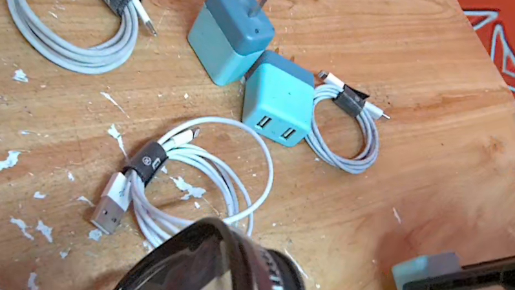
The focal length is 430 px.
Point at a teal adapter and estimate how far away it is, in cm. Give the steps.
Pixel: (232, 28)
Edges: (195, 53), (262, 7)
Size in the image = √((262 - 195)² + (53 - 7)²) = 81 px
Real size ≈ 5.0 cm
Depth = focal length × real size / size in the image = 430 × 5.0 / 81 = 26.5 cm
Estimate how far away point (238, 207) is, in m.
0.249
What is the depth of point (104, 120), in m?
0.230
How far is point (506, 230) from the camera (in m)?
0.387
